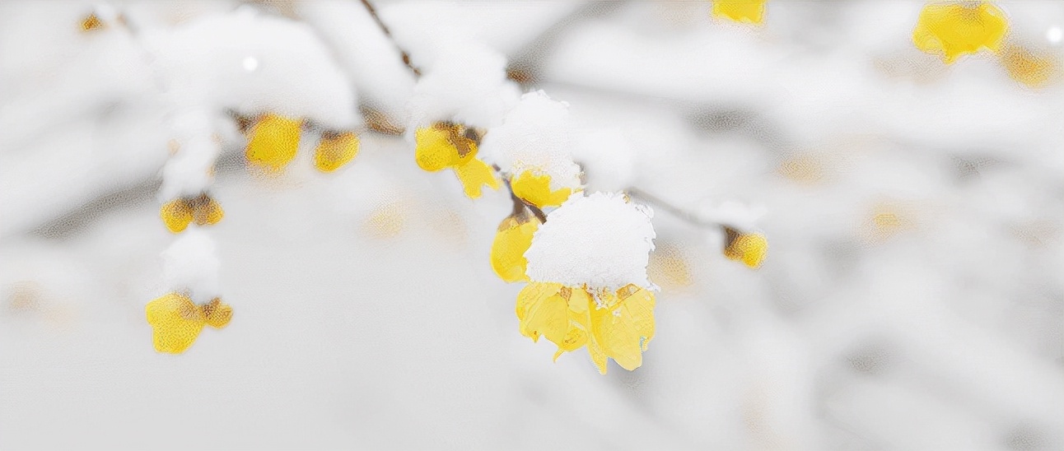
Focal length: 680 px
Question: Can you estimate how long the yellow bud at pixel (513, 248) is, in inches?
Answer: 0.4 inches

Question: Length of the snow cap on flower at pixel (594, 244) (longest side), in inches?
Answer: 0.8 inches

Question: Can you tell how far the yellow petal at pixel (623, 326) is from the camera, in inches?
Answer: 3.9 inches

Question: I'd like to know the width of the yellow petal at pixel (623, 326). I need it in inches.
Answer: 0.4 inches

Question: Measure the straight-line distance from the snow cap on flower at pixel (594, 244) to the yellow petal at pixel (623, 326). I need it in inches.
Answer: 0.5 inches

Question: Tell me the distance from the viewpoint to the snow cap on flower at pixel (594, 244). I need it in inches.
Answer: 4.0 inches

